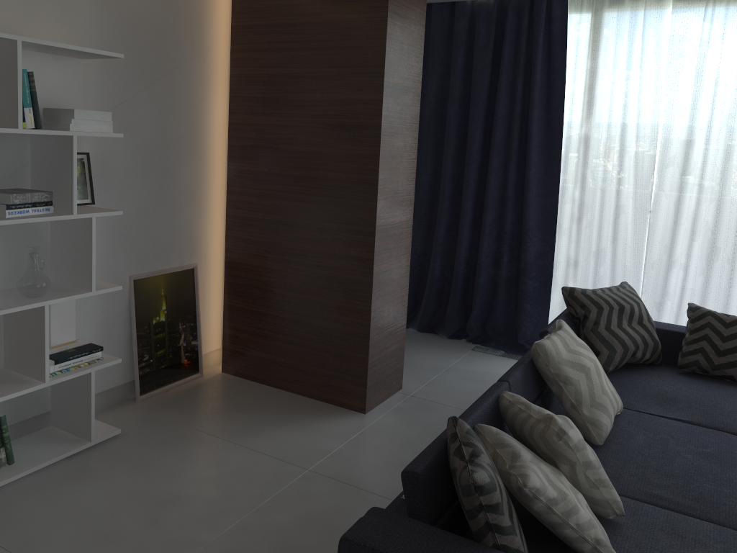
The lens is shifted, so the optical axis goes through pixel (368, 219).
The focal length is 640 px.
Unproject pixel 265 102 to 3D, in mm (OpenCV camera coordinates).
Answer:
(-590, -674, 3658)

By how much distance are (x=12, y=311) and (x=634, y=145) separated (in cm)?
376

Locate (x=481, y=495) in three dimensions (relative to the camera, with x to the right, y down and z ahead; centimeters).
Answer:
(28, 67, 155)

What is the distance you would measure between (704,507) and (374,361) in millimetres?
1760

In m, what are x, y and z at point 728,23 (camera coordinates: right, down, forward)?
(2.26, -1.23, 3.98)

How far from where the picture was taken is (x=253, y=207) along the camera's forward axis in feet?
12.3

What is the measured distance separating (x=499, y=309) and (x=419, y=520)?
3174mm

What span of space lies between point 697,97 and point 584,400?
7.92 feet

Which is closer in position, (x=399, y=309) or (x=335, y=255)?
(x=335, y=255)

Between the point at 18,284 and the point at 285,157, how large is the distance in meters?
1.51

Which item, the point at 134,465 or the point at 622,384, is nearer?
the point at 134,465

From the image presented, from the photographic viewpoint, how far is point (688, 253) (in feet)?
13.7

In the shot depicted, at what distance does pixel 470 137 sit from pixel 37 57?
9.62 ft

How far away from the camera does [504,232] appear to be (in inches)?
185

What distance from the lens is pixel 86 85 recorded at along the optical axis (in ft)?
10.1

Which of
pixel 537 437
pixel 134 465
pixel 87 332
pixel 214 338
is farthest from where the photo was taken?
pixel 214 338

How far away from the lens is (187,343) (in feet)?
12.5

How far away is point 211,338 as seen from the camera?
13.3 feet

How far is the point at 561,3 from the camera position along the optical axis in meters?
4.39

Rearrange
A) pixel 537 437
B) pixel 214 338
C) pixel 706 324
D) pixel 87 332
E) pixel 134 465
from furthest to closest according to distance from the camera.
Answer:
pixel 214 338 > pixel 706 324 > pixel 87 332 > pixel 134 465 > pixel 537 437

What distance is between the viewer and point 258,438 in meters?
3.15

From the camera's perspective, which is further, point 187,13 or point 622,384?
point 187,13

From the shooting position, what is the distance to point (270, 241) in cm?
372
